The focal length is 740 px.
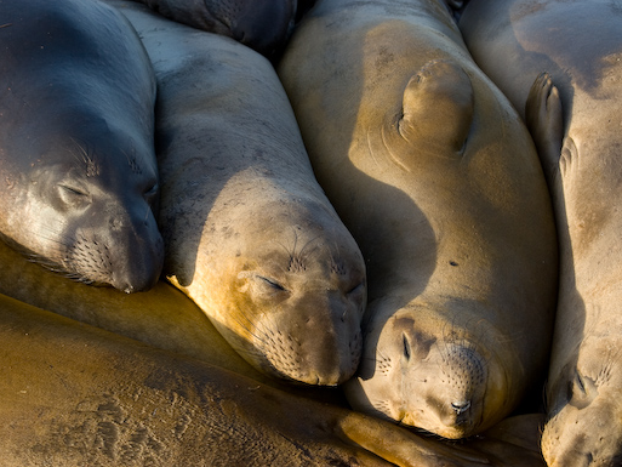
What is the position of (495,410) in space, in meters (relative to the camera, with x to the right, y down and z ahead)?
(0.70, 0.67, 2.81)

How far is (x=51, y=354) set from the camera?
263cm

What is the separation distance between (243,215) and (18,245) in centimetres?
86

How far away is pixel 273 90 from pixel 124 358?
1.84 metres

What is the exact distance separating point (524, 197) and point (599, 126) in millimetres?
542

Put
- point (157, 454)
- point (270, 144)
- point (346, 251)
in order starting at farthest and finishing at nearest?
1. point (270, 144)
2. point (346, 251)
3. point (157, 454)

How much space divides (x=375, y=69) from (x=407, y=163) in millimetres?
803

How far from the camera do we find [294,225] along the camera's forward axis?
2.87 meters

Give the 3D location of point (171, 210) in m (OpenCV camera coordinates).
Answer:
(-0.58, -0.10, 3.10)

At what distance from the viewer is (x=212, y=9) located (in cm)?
433

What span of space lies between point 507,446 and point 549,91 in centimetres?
189

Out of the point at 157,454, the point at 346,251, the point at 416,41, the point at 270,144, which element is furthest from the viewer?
the point at 416,41

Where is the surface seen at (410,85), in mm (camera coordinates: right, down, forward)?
(486, -722, 3621)

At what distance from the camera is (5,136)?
2.81 m

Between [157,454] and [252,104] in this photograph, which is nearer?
[157,454]

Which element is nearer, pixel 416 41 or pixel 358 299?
pixel 358 299

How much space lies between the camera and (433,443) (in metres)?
2.73

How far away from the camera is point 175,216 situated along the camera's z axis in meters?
3.08

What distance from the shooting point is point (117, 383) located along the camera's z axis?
2.59m

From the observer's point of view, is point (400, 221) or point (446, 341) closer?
point (446, 341)

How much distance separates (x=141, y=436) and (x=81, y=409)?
218mm

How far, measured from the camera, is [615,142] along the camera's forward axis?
3.44 m

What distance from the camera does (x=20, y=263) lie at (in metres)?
2.96
